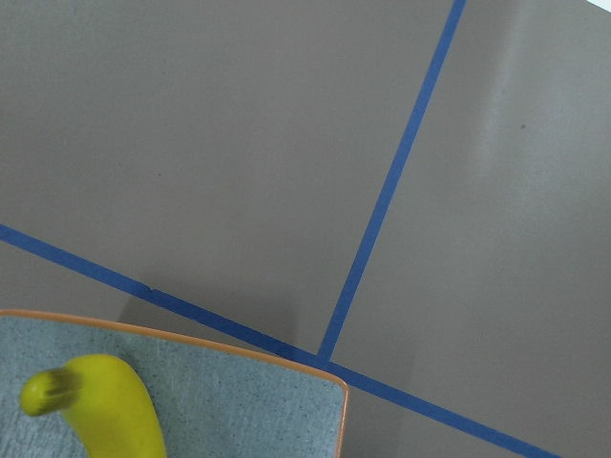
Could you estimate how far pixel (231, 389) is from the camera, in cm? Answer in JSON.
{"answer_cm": 26.3}
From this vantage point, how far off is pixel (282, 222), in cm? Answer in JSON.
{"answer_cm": 34.1}
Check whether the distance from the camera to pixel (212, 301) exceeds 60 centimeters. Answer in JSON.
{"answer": false}
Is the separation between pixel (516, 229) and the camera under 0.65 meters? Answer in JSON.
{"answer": true}
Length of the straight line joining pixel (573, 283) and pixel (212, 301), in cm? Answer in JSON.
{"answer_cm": 29.1}
